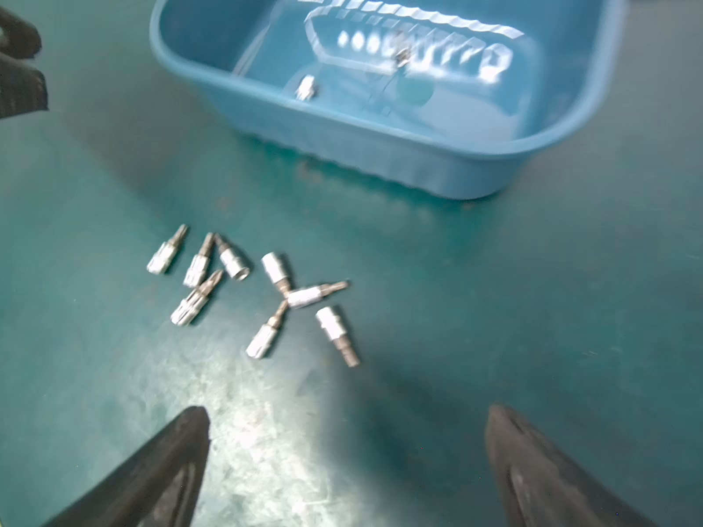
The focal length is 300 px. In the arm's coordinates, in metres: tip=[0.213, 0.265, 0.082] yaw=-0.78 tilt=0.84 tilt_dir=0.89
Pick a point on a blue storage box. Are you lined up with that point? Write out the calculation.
Blue storage box: at (452, 84)
Where the gripper would land, going straight down: (362, 410)
Gap right in the picture ≈ 0.072 m
Gap up in the picture ≈ 0.209 m
Picture right, in the arm's axes = (cos(yaw), sin(yaw)) = (cos(-0.78), sin(-0.78)) = (0.711, -0.703)
Picture up, in the arm's axes = (-sin(yaw), cos(yaw)) = (0.703, 0.711)
Move = gap right · picture right + gap up · picture up = 0.072 · (0.711, -0.703) + 0.209 · (0.703, 0.711) = (0.198, 0.098) m
Goal = tip + move = (0.213, 0.265) + (0.198, 0.098) = (0.411, 0.363) m
Length of the move = √(0.198² + 0.098²) = 0.221 m
Lined up (within 0.02 m)? 0.221 ≥ 0.02, so no
